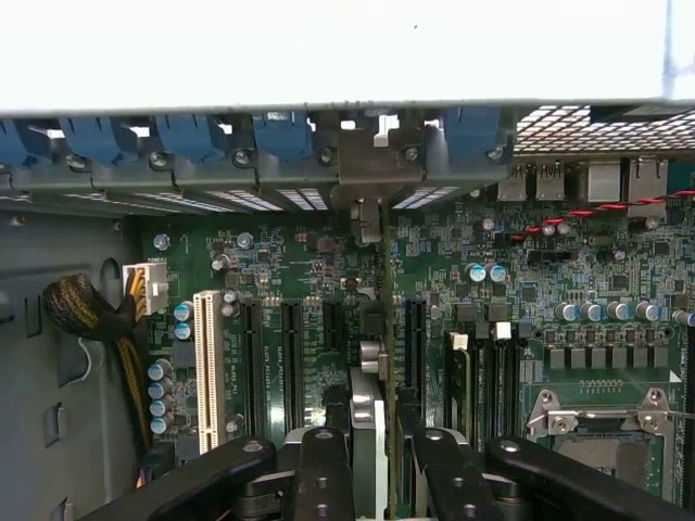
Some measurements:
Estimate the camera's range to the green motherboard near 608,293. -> In this image, the depth of the green motherboard near 608,293 is roughly 21.3 centimetres.
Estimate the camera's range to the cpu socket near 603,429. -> In this image, the depth of the cpu socket near 603,429 is roughly 21.5 centimetres.
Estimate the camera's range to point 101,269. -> In this image, the depth of point 101,269 is roughly 18.9 centimetres.
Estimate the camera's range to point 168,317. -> In this image, the depth of point 168,317 is roughly 21.3 centimetres.
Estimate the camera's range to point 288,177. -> In this image, the depth of point 288,177 is roughly 10.4 centimetres.
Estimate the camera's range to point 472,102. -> In this image, the depth of point 472,102 is roughly 6.3 centimetres.
